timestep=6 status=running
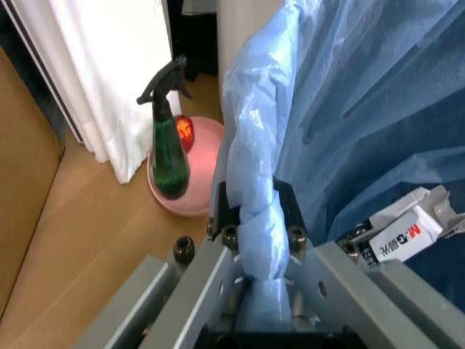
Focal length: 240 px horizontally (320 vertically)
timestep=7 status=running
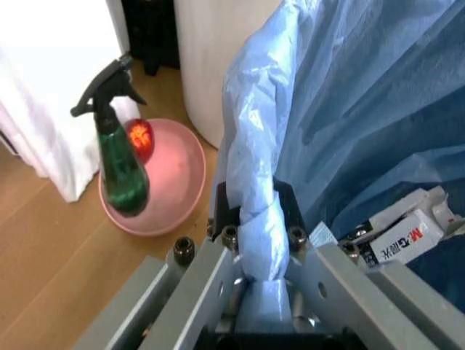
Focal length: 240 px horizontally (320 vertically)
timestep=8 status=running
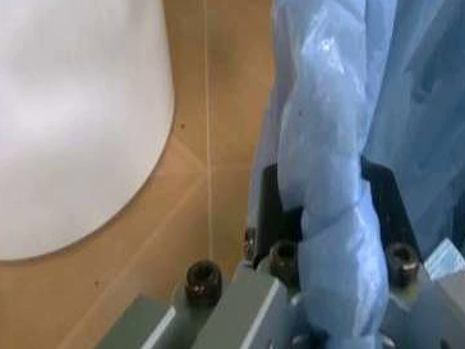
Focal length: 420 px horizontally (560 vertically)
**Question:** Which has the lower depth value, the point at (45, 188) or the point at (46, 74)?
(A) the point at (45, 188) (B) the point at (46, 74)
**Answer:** (B) the point at (46, 74)

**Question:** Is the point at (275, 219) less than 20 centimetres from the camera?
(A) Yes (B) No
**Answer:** (A) Yes

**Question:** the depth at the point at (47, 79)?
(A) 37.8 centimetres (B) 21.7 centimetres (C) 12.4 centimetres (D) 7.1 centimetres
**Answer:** (A) 37.8 centimetres

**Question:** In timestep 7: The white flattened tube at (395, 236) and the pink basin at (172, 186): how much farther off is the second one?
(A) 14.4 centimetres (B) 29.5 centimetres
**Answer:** (B) 29.5 centimetres

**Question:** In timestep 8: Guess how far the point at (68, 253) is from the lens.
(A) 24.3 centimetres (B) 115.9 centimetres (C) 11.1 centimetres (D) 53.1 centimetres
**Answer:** (D) 53.1 centimetres

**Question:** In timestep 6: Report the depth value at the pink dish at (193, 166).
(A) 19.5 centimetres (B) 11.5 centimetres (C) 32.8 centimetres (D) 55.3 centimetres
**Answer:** (D) 55.3 centimetres

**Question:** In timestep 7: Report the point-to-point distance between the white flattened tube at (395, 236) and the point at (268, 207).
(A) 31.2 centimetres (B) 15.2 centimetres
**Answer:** (B) 15.2 centimetres

